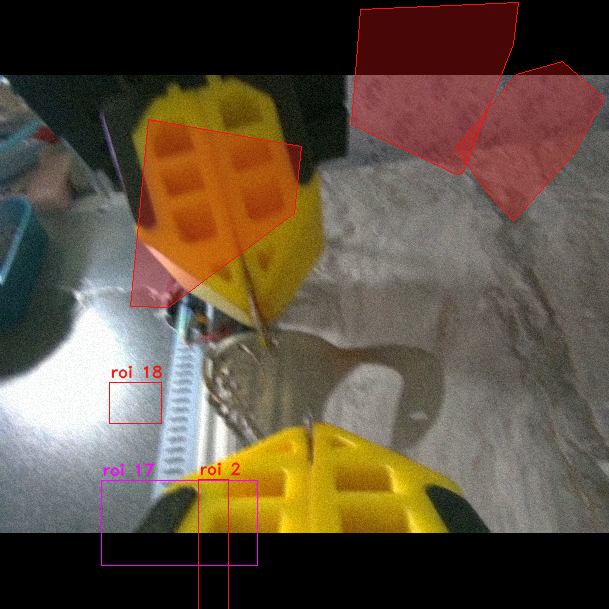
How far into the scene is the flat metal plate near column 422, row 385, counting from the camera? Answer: The depth is 39.5 cm.
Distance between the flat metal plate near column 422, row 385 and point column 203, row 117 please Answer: 36.0 cm or so.
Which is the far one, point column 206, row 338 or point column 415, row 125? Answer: My answer is point column 415, row 125.
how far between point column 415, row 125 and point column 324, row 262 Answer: I'd say 34.1 cm.
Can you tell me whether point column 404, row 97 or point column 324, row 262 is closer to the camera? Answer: Point column 324, row 262, it seems.
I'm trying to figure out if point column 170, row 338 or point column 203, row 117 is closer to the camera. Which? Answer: The nearer one is point column 203, row 117.
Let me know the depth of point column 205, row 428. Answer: Around 39.3 cm.
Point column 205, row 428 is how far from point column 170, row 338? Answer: It's about 13.5 cm.
